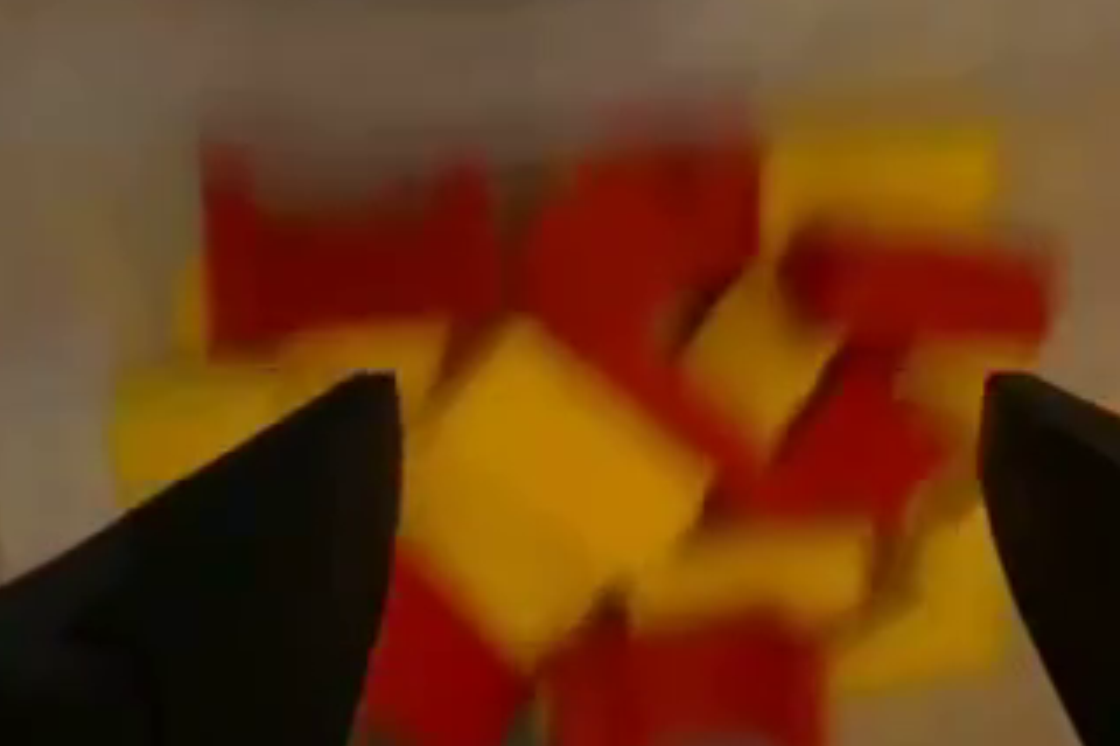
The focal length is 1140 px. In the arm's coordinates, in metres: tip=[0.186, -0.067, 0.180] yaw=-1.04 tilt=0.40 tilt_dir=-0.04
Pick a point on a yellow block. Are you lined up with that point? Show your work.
Yellow block: at (789, 569)
Spot straight below the gripper: (498, 297)
Offset right in the picture: about 0.071 m
Offset up in the picture: about -0.069 m
Picture right, in the arm's axes = (cos(yaw), sin(yaw)) = (cos(-1.04), sin(-1.04)) = (0.506, -0.862)
Picture up, in the arm's axes = (-sin(yaw), cos(yaw)) = (0.862, 0.506)
Move = offset right * picture right + offset up * picture up = 0.071 * (0.506, -0.862) + (-0.069) * (0.862, 0.506) = (-0.024, -0.096) m
New position = tip + move = (0.186, -0.067) + (-0.024, -0.096) = (0.162, -0.163) m
Length of the move = sqrt((-0.024)^2 + (-0.096)^2) = 0.099 m
Lined up (within 0.02 m)? 0.099 >= 0.02, so no
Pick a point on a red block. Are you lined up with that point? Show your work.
Red block: at (897, 288)
Spot straight below the gripper: (498, 297)
Offset right in the picture: about 0.092 m
Offset up in the picture: about 0.001 m
Picture right, in the arm's axes = (cos(yaw), sin(yaw)) = (cos(-1.04), sin(-1.04)) = (0.506, -0.862)
Picture up, in the arm's axes = (-sin(yaw), cos(yaw)) = (0.862, 0.506)
Move = offset right * picture right + offset up * picture up = 0.092 * (0.506, -0.862) + 0.001 * (0.862, 0.506) = (0.047, -0.079) m
New position = tip + move = (0.186, -0.067) + (0.047, -0.079) = (0.233, -0.146) m
Length of the move = sqrt(0.047^2 + (-0.079)^2) = 0.092 m
Lined up (within 0.02 m)? 0.092 >= 0.02, so no
